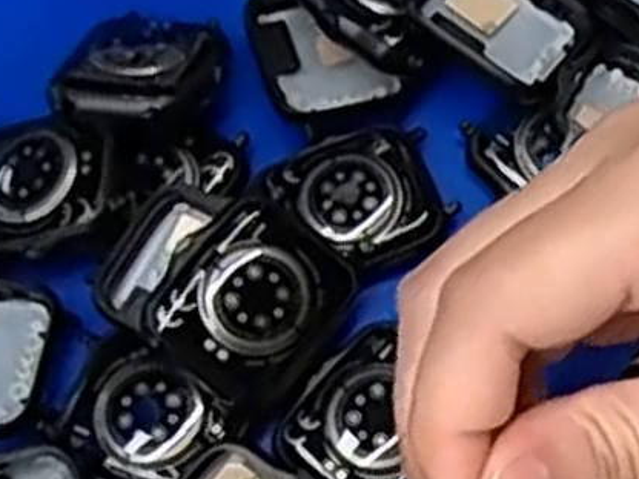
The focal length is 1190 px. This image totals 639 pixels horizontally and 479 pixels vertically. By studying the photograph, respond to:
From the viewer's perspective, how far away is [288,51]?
1.017 feet

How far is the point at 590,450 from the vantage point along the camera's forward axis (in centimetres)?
19.1

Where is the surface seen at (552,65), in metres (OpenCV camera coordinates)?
(0.059, -0.044, 0.294)

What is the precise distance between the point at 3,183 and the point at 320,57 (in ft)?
0.275

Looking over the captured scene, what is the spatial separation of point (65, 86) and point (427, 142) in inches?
3.43

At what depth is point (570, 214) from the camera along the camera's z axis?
0.184m

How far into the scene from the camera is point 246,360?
263 millimetres

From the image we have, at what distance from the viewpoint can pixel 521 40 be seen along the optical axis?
0.980 feet

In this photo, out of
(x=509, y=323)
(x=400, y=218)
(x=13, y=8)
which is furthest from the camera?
(x=13, y=8)

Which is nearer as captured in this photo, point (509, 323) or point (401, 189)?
point (509, 323)

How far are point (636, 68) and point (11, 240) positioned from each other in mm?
157

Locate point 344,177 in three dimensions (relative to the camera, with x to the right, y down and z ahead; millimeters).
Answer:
(6, -15, 286)

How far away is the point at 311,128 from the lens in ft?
0.967

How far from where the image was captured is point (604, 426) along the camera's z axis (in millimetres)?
192

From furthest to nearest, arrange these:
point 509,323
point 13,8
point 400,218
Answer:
point 13,8 > point 400,218 > point 509,323

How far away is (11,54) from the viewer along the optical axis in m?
0.331

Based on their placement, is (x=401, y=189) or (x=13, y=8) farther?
(x=13, y=8)

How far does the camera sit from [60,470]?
0.267 meters

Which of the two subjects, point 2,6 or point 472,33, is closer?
point 472,33

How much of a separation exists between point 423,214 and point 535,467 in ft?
0.343

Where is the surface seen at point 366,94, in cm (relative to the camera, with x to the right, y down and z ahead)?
(1.2, -3.7, 30.1)

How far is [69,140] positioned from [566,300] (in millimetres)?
150

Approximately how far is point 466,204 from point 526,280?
10.6cm
